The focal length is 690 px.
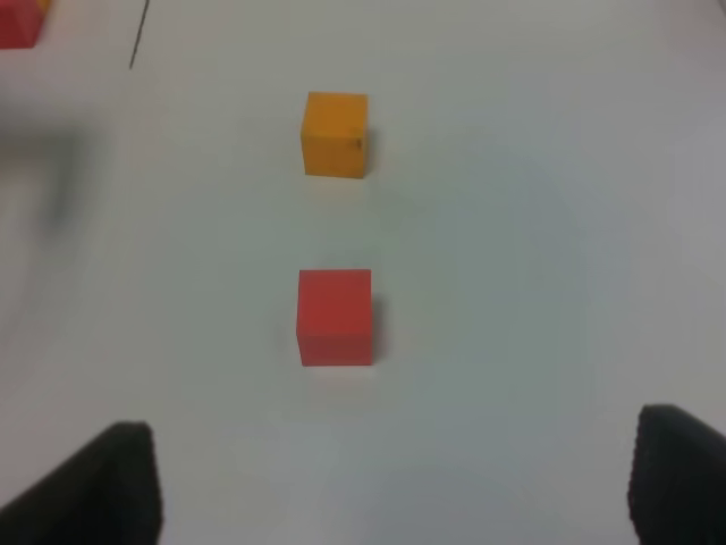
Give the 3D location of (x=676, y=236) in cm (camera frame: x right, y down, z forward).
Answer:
(20.0, -2.4, 44.8)

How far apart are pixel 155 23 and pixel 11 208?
0.694 ft

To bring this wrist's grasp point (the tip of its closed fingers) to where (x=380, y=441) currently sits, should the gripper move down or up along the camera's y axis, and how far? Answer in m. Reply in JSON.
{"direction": "down", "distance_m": 0.059}

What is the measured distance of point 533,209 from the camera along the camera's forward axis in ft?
1.51

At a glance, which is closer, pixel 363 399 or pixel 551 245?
pixel 363 399

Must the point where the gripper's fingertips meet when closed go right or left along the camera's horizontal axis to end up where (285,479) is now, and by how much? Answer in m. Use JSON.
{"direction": "left", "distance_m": 0.044}

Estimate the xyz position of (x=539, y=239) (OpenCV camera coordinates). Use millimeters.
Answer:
(112, -22, 447)

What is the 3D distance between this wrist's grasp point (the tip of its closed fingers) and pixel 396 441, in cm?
25.5

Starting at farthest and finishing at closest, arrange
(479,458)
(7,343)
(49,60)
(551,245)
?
(49,60) > (551,245) > (7,343) > (479,458)

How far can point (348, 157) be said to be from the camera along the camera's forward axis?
460mm

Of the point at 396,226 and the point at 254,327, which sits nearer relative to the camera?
the point at 254,327

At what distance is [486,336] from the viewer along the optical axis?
0.41 m

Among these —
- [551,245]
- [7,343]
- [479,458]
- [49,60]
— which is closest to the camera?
[479,458]

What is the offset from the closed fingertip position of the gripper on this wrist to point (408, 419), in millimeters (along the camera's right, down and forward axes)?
(21, 49, 254)

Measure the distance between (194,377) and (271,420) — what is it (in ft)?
0.17

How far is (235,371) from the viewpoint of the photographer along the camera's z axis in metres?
0.39

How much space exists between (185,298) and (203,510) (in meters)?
0.13

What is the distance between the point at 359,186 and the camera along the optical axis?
0.47 metres

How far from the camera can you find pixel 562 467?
0.36m

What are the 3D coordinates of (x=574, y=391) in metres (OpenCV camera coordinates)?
(0.116, 0.065, 0.385)

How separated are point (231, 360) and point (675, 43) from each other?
43.7 centimetres

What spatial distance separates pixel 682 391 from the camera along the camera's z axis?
1.262ft

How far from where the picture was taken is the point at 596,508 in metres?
0.35

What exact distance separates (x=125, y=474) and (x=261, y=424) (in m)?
0.27

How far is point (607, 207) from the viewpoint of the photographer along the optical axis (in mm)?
463

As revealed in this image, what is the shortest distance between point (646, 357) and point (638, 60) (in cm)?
27.1

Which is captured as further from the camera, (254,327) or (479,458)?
(254,327)
